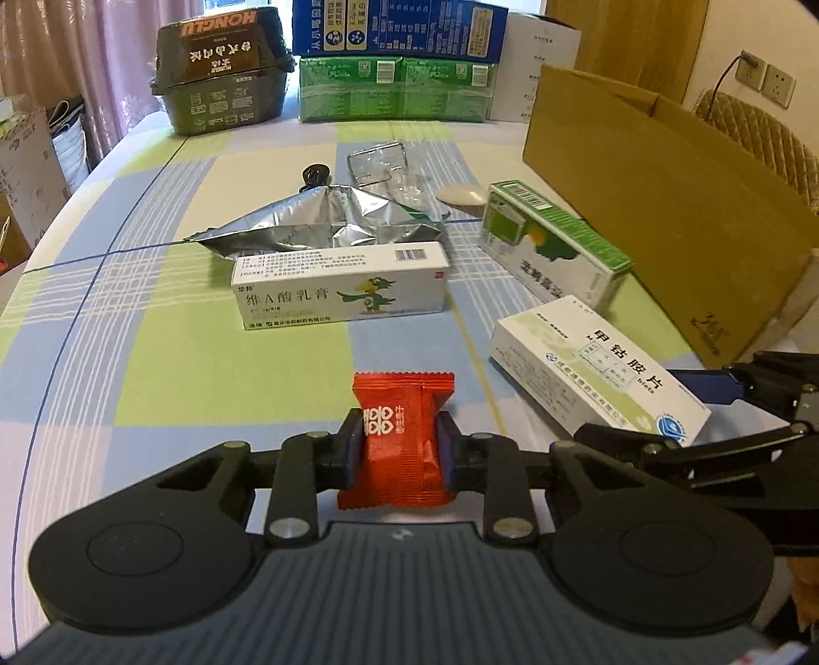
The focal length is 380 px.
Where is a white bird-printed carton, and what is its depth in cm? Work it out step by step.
Location: (341, 292)
Endpoints: (234, 294), (446, 272)
Size in the image = sqrt((446 - 234)**2 + (294 - 272)**2) = 213 px
Physical size ~ 12.3 cm
Distance from the camera = focal length * physical size / size in the image = 380 * 12.3 / 213 = 21.9 cm
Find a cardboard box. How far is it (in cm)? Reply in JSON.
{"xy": [666, 215], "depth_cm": 23.7}
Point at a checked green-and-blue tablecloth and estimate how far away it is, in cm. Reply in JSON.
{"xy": [154, 317], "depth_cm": 22.4}
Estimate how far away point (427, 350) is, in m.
0.22
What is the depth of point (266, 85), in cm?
40.8
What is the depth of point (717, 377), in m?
0.15
